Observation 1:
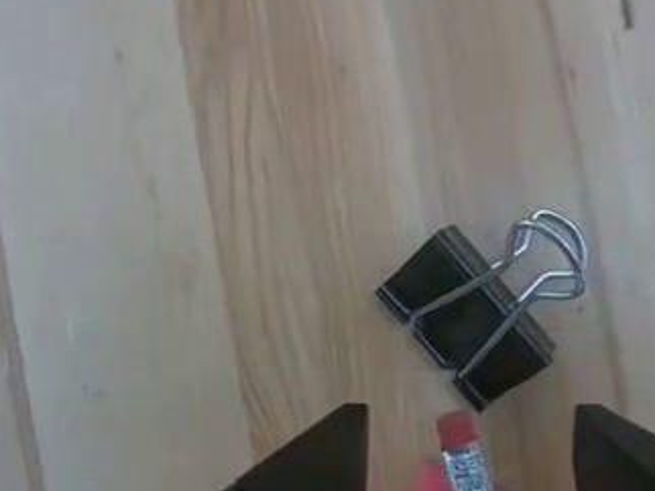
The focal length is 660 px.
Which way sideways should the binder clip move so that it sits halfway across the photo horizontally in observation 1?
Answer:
left
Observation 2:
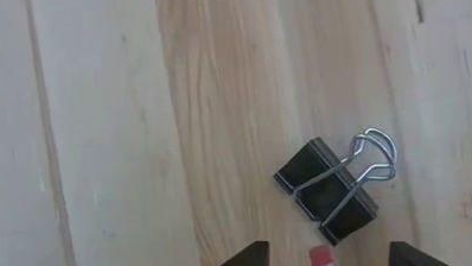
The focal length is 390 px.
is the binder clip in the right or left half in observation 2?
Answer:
right
